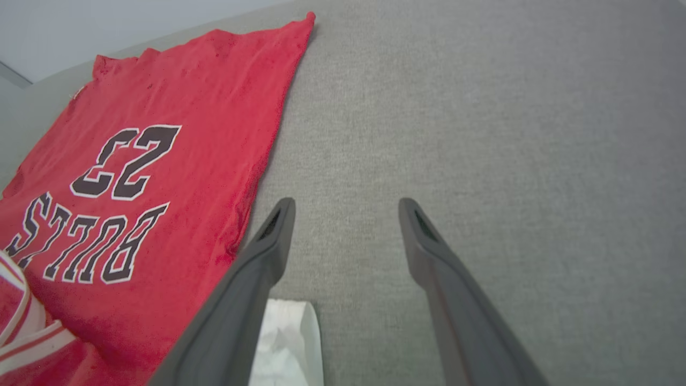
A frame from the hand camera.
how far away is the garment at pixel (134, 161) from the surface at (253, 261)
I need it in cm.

25.2 centimetres

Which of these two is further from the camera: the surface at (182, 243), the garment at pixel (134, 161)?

The garment at pixel (134, 161)

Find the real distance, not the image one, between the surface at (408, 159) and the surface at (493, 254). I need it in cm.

8.1 centimetres

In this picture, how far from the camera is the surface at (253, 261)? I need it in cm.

7.5 centimetres

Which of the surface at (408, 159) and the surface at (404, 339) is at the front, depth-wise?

The surface at (404, 339)

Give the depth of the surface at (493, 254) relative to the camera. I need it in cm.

15.5 centimetres

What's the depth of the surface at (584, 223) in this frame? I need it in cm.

15.1 centimetres

